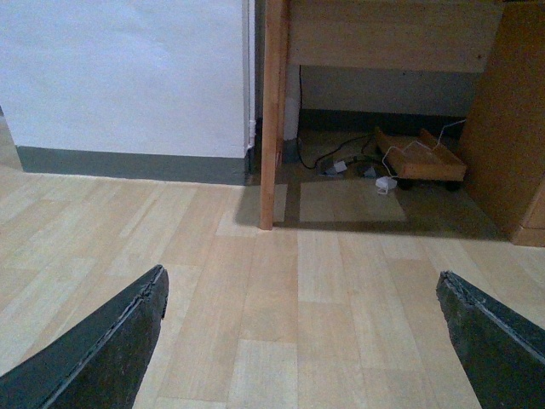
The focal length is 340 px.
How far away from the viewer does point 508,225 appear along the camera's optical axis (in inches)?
41.62

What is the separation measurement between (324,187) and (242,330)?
73.0 centimetres

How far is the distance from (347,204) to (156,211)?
2.125 feet

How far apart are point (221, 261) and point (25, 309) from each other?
44.6cm

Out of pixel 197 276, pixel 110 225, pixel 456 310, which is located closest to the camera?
pixel 456 310

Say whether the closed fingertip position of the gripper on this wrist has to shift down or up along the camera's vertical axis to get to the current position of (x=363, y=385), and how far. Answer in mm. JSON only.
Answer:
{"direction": "down", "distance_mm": 298}

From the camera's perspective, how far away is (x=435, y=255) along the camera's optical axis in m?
0.96

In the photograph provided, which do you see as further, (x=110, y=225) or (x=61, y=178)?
(x=61, y=178)

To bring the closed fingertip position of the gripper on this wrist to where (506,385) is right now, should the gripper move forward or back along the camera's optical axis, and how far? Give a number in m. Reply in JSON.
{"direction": "back", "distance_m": 0.026}

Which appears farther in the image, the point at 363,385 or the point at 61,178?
the point at 61,178

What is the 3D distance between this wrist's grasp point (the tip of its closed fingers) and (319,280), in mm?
773

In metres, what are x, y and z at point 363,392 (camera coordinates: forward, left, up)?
(0.601, -0.162, -0.326)

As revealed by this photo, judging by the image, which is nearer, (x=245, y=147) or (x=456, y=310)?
(x=456, y=310)

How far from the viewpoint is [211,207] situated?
1.14 meters

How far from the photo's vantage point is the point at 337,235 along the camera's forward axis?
1024 millimetres

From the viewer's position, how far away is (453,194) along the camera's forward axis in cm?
127.8

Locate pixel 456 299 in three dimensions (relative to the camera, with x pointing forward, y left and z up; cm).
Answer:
(9.0, -4.9, -2.4)

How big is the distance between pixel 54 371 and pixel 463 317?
0.09 metres

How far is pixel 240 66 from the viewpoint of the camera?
3.363ft

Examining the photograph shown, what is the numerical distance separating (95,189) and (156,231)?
364 millimetres

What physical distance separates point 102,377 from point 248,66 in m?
1.09

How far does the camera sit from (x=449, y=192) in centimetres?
129.0

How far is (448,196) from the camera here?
127.0 centimetres

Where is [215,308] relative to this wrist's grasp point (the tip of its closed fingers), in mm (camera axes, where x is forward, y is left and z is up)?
(661, 135, -202)

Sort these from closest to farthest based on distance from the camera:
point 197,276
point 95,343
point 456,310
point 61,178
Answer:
1. point 95,343
2. point 456,310
3. point 197,276
4. point 61,178

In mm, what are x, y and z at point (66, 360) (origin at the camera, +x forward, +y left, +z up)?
(64, 39, -29)

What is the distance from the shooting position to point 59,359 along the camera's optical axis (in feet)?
0.21
